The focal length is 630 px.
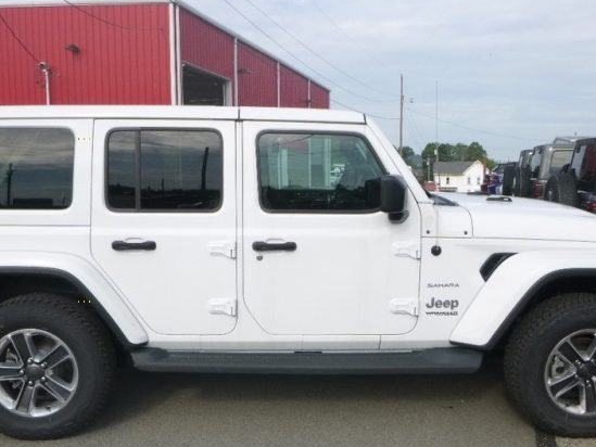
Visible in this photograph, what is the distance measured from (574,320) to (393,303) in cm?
105

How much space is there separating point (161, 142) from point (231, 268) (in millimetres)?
873

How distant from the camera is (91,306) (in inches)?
153

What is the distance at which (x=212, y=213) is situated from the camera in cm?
377

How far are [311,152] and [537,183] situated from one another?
11.1 m

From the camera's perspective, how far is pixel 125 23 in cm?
1610

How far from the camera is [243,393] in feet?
14.7

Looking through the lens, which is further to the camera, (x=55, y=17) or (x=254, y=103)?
(x=254, y=103)

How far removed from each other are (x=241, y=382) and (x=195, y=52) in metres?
14.0

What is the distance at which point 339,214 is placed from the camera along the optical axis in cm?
378

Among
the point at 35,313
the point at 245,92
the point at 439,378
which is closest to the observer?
the point at 35,313

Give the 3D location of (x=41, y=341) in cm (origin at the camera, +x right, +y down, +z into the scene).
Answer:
(-158, 73, 387)

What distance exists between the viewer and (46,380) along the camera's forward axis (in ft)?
12.3

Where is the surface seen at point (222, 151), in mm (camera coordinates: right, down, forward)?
(-457, -433, 3813)

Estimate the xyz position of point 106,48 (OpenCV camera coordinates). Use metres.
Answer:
(-4.89, -4.48, 16.32)

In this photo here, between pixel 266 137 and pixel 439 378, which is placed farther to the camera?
pixel 439 378

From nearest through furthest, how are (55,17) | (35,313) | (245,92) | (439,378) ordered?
(35,313) < (439,378) < (55,17) < (245,92)

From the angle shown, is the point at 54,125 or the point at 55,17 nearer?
the point at 54,125

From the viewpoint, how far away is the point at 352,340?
12.5ft

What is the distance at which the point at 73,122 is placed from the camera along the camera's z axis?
3808mm

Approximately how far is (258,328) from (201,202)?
0.83 meters

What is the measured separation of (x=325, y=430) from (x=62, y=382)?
1.63 meters

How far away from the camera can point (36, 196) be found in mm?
3789
